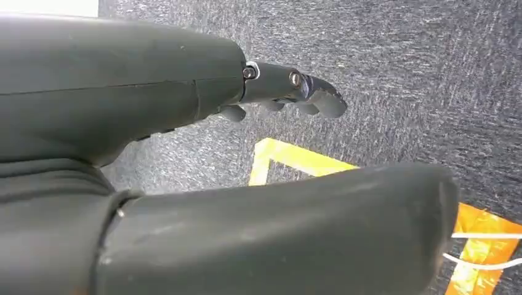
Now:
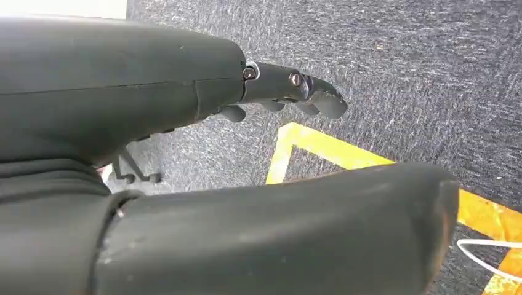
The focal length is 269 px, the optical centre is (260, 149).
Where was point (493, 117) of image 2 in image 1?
[442, 123]
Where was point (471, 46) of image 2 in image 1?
[417, 61]
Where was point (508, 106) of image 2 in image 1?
[452, 112]
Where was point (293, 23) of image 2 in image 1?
[262, 45]
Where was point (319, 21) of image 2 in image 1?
[284, 42]
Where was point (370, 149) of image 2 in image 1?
[341, 158]
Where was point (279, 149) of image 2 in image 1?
[257, 164]
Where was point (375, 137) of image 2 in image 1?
[344, 147]
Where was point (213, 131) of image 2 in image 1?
[191, 151]
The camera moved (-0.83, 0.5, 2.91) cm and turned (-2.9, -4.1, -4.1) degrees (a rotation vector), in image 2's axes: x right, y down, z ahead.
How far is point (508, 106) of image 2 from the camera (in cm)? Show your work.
In image 1: (452, 112)
Lens distortion: small
Without the rotation = (452, 112) rotated by (2.9, 4.1, 4.1) degrees = (487, 111)
Shift in x = 487 − 508 = -21 px
Pixels from centre = 487 − 260 = 227 px
Depth = (focal length × move right − pixels from centre × move ahead) ÷ shift = (269 × (-0.83) − 227 × 2.91) ÷ (-21) = (-223.27 − 660.57) ÷ (-21) = -883.84 ÷ (-21) = 42.1 cm
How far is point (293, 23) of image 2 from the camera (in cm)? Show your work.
In image 1: (262, 45)
Lens distortion: small
Without the rotation = (262, 45) rotated by (2.9, 4.1, 4.1) degrees = (290, 30)
Shift in y = 30 − 23 = 7 px, too small to triangulate
Depth ≈ 67.3 cm
